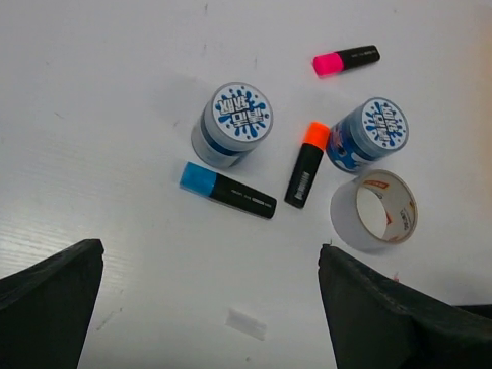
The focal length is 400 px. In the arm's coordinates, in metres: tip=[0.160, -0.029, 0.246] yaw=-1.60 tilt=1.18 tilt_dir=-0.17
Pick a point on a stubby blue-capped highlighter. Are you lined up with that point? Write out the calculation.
Stubby blue-capped highlighter: pixel (227, 190)
Spot straight below the gripper: (131, 292)
Error right in the picture ~ 0.087 m
Error up in the picture ~ 0.105 m
Picture right, in the arm's axes = (cos(yaw), sin(yaw)) = (cos(-1.60), sin(-1.60)) = (-0.029, -1.000)
Picture up, in the arm's axes = (-sin(yaw), cos(yaw)) = (1.000, -0.029)
Move = error right * picture right + error up * picture up = 0.087 * (-0.029, -1.000) + 0.105 * (1.000, -0.029) = (0.102, -0.090) m
Goal = tip + move = (0.160, -0.029) + (0.102, -0.090) = (0.262, -0.119) m
Length of the move = sqrt(0.102**2 + (-0.090)**2) = 0.136 m
Lined up (within 0.02 m)? 0.136 >= 0.02, so no
